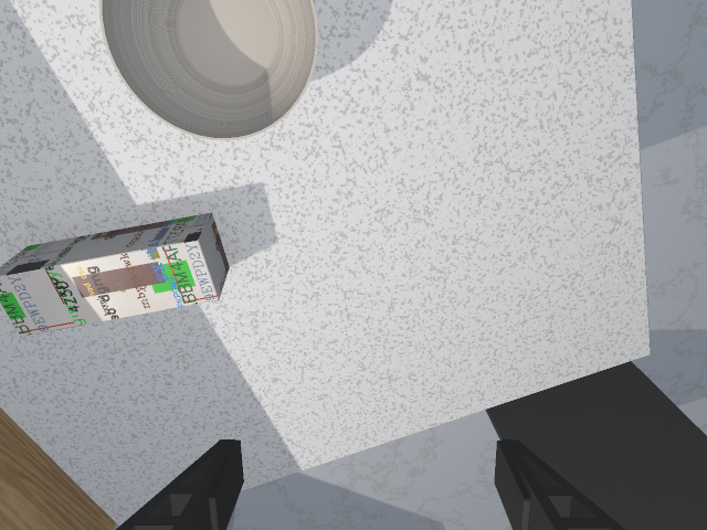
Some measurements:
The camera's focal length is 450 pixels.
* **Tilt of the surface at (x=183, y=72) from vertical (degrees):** 33°
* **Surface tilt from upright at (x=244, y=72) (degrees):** 90°
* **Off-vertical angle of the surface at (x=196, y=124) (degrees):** 13°
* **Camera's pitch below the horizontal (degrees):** 63°
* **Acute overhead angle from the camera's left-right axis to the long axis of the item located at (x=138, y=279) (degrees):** 9°
